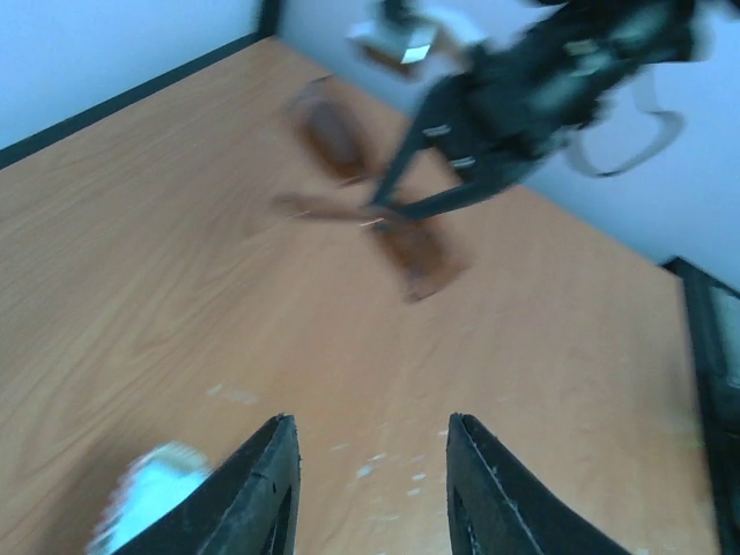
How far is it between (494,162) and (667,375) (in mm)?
439

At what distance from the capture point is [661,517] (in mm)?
397

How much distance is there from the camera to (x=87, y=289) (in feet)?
1.112

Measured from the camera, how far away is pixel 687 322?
1.965ft

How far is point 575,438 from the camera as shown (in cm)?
41.6

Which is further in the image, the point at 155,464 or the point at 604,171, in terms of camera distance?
the point at 604,171

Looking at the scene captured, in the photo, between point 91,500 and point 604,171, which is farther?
point 604,171

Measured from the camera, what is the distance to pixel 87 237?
0.365 metres

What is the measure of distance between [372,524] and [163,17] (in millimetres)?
564

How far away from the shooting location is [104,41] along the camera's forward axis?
455mm

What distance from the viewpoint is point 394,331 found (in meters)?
0.419

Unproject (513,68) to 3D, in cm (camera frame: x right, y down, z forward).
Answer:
(7.4, -10.5, 22.5)

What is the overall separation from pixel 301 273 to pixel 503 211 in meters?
0.316

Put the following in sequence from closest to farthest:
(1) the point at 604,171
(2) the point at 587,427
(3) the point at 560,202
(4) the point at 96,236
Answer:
(4) the point at 96,236 → (2) the point at 587,427 → (1) the point at 604,171 → (3) the point at 560,202

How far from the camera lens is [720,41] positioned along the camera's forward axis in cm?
52.0

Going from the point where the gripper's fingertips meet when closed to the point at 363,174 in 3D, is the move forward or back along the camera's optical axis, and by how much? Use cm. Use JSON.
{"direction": "forward", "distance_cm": 16.9}

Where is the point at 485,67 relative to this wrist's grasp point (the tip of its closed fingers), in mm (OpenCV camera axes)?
(55, -135, 119)

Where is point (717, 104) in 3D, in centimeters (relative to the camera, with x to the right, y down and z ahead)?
(43.8, -21.8, 55.8)

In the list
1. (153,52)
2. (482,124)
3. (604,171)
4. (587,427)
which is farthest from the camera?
(604,171)

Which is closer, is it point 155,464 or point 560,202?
point 155,464

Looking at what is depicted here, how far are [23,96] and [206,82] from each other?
19.4 centimetres

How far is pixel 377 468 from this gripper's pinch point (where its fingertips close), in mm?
263

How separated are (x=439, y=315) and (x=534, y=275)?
16.4 centimetres

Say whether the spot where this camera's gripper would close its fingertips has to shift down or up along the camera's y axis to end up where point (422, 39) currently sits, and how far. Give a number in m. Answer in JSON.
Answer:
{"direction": "up", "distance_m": 0.164}

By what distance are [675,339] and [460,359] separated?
0.333 m

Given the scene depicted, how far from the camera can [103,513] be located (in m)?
0.261

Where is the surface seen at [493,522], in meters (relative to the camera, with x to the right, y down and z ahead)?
(0.018, 0.034, 0.063)
